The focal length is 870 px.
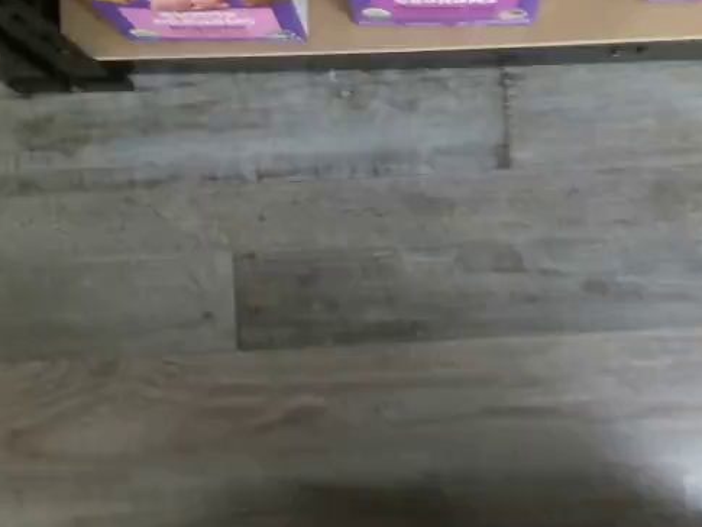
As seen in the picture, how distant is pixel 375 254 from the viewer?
29.28 inches

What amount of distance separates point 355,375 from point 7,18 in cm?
37.0

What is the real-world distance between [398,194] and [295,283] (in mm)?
116

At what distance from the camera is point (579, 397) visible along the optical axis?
713 mm

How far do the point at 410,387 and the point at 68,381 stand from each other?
0.955 ft

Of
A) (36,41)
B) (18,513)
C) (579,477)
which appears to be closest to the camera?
(36,41)

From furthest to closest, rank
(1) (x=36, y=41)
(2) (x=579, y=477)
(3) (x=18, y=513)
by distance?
(3) (x=18, y=513), (2) (x=579, y=477), (1) (x=36, y=41)

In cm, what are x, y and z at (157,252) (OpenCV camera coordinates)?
(-16.6, -0.9, 76.3)

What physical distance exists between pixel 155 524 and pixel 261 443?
110 millimetres

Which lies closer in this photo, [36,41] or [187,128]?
[36,41]

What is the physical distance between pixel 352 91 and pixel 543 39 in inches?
6.74

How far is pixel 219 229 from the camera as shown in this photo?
2.493ft

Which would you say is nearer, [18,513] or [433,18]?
[433,18]

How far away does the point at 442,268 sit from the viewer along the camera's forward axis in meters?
0.736

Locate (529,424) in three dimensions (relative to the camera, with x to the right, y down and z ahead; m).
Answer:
(0.148, 0.134, 0.715)

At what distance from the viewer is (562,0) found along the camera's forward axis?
2.233ft

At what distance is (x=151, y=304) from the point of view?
0.759m

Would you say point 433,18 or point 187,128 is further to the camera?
point 187,128

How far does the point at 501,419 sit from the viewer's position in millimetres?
718

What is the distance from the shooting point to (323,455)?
28.79 inches

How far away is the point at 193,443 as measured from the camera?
29.30 inches

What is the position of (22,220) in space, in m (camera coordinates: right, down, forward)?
(-0.282, -0.036, 0.778)

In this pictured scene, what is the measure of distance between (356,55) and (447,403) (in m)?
0.294
